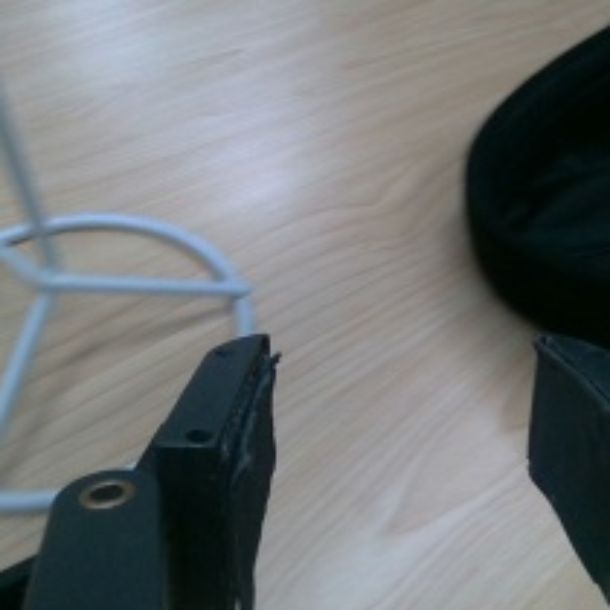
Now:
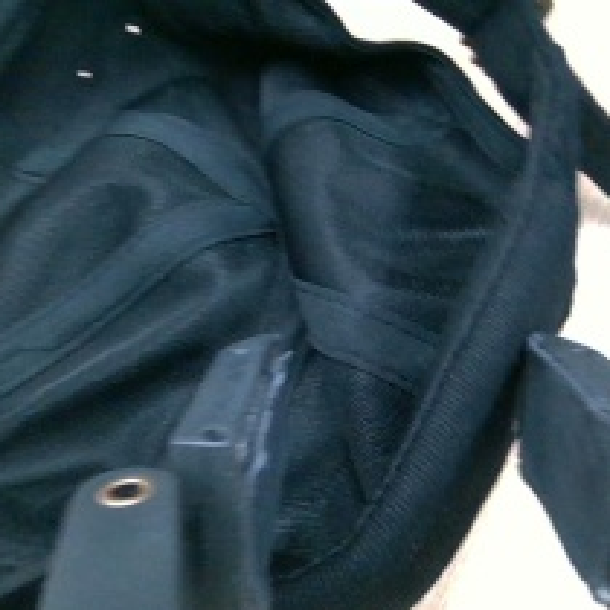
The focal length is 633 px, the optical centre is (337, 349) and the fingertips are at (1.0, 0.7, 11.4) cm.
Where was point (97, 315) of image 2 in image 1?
out of view
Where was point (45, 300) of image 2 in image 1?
[578, 225]
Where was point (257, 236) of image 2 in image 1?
out of view
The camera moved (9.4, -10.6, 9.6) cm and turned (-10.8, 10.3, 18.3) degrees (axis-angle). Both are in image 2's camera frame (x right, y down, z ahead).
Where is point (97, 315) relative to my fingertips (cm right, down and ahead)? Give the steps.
Match in image 1: out of view, so can't triangulate
Estimated depth ≈ 15.7 cm
Right of the camera = (x − centre x) × depth ÷ focal length = (97 − 337) × 15.7 ÷ 633 = -6.0 cm
Down from the camera = (y − centre y) × depth ÷ focal length = (315 − 349) × 15.7 ÷ 633 = -0.8 cm
From the fingertips = (right, down, depth) − fingertips = (-6.0, -0.8, 15.7) − (1.0, 0.7, 11.4) = (-7.0, -1.5, 4.3) cm
Would closing now pinch that exact spot? no
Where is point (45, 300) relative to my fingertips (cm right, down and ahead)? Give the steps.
Match in image 1: (578, 225)
Lens distortion: small
With the camera's turn undone = (578, 225) rotated by (10.8, -10.3, -18.3) degrees = (397, 51)
Parallax in x = 397 − 45 = 352 px
Pixels from centre = 397 − 337 = 60 px
Depth = (focal length × move right − pixels from centre × move ahead) ÷ parallax = (633 × 9.4 − 60 × 9.6) ÷ 352 = (5950.2 − 576) ÷ 352 = 5374.2 ÷ 352 = 15.3 cm
Right of the camera = (x − centre x) × depth ÷ focal length = (45 − 337) × 15.3 ÷ 633 = -7.1 cm
Down from the camera = (y − centre y) × depth ÷ focal length = (300 − 349) × 15.3 ÷ 633 = -1.2 cm
From the fingertips = (right, down, depth) − fingertips = (-7.1, -1.2, 15.3) − (1.0, 0.7, 11.4) = (-8.1, -1.9, 3.9) cm
Would closing now pinch that exact spot? no
